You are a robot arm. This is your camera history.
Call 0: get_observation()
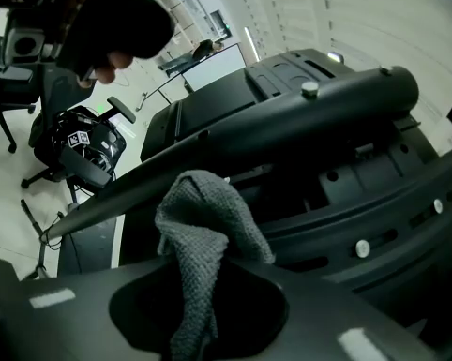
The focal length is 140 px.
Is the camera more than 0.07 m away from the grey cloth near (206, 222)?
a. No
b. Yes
b.
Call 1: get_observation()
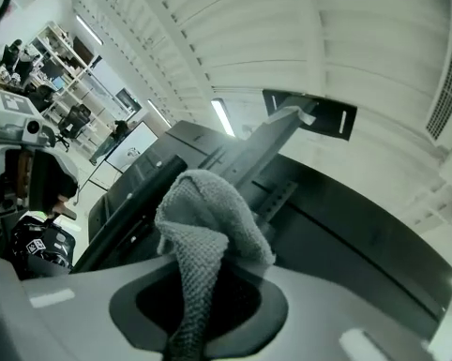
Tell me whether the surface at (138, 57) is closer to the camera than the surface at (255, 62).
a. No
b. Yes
a.
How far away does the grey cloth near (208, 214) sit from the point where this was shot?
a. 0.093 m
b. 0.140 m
a.
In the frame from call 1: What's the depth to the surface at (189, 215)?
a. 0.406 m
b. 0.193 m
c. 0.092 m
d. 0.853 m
c.
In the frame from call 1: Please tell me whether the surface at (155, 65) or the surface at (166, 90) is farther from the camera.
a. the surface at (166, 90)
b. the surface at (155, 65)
a.
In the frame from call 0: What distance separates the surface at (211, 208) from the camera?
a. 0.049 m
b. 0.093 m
b.
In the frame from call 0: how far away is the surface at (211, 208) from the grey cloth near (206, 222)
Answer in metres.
0.011 m
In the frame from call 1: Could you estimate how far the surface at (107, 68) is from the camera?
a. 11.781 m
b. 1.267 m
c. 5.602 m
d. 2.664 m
d.
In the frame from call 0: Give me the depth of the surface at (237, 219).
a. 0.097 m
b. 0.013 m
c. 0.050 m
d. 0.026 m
a.
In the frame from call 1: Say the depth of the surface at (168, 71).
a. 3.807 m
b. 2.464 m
b.
